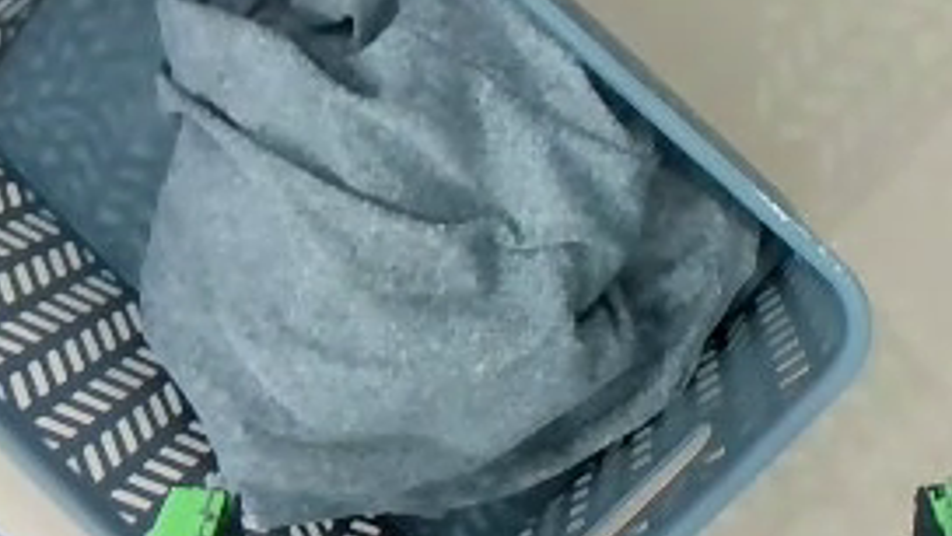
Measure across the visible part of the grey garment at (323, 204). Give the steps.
Real span ≈ 20.3 cm
Endpoints: (164, 56), (590, 451)
Span in the image = √((590 − 164)² + (451 − 56)²) = 581 px
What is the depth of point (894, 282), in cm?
45.1
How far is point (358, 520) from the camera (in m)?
0.473
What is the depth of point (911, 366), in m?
0.453
